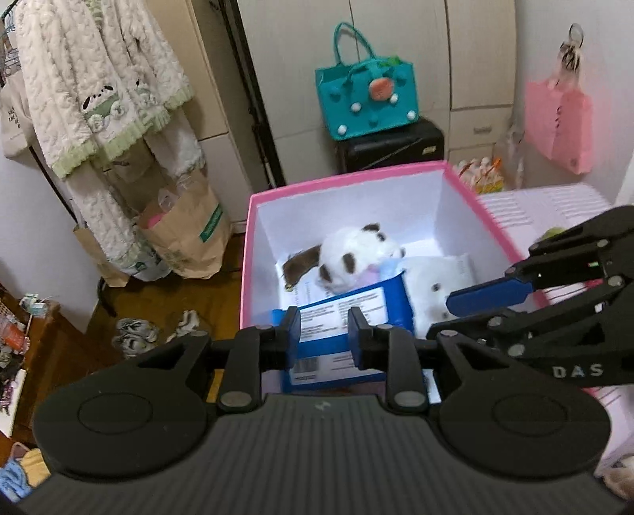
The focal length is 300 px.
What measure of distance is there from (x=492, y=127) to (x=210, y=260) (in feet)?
4.285

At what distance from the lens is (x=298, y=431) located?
0.050 metres

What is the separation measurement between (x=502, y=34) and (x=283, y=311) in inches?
50.12

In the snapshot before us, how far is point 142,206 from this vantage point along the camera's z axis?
1.145m

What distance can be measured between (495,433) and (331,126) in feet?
2.892

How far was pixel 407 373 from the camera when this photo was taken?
72 millimetres

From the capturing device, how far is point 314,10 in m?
0.715

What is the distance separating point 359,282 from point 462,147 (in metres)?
1.153

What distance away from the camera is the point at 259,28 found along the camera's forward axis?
73.5cm

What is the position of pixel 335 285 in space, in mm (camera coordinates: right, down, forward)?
(15, 39, 283)

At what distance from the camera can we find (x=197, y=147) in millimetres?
1058

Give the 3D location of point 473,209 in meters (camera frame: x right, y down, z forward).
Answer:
(0.140, -0.032, 0.244)

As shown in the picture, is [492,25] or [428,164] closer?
[428,164]

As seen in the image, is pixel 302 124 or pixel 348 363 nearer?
pixel 348 363

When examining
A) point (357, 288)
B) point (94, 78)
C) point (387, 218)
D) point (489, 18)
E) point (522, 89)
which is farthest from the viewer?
point (522, 89)

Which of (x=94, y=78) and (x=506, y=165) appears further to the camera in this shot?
(x=506, y=165)

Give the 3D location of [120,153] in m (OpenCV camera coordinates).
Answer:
(-0.529, -0.243, 0.630)

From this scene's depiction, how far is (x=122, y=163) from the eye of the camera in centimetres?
100.8

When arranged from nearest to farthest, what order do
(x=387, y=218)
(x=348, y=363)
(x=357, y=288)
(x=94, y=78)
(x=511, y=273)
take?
(x=511, y=273), (x=348, y=363), (x=357, y=288), (x=387, y=218), (x=94, y=78)

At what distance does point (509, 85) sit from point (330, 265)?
1.246 meters

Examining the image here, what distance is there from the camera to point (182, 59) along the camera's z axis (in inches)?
32.89

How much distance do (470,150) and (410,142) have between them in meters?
0.504

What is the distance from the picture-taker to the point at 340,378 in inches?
8.57
